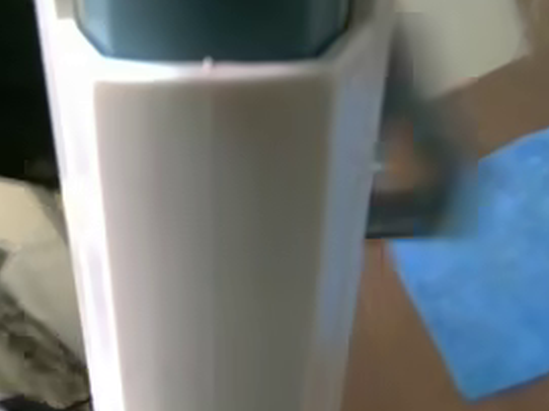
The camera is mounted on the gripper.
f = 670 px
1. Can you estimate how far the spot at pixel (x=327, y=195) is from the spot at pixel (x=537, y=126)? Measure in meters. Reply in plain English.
The spot at pixel (x=537, y=126) and the spot at pixel (x=327, y=195) sit about 0.742 meters from each other.
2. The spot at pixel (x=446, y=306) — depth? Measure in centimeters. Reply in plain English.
From the viewpoint of this photo, the spot at pixel (x=446, y=306) is 56.5 centimeters away.
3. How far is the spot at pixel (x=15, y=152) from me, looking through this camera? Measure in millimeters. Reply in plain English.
The spot at pixel (x=15, y=152) is at a depth of 176 millimeters.
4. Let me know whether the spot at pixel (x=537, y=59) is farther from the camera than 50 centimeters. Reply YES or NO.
YES
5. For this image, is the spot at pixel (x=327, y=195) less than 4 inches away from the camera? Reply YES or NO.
YES
